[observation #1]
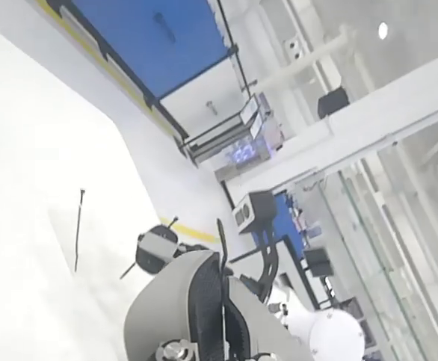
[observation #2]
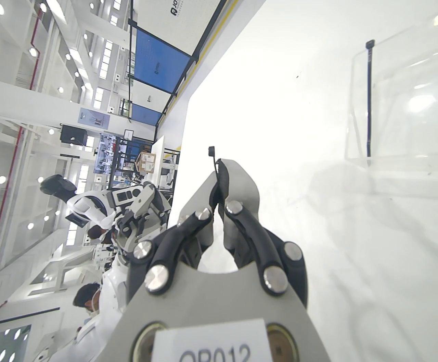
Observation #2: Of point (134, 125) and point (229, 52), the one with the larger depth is point (134, 125).
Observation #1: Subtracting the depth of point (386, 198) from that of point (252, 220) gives -4.71 m.
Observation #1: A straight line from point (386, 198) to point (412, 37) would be 2.02 m long.
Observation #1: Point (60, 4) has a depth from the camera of 2.35 m.
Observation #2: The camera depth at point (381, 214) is 0.13 m.
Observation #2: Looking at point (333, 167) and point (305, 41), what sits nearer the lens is point (333, 167).
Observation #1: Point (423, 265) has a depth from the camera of 4.64 m.
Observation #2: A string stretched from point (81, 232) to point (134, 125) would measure 4.00 m.
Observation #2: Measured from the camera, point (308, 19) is 0.22 m away.
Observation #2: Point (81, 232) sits 5.08 m from the camera.
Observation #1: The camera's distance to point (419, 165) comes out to 4.75 m.
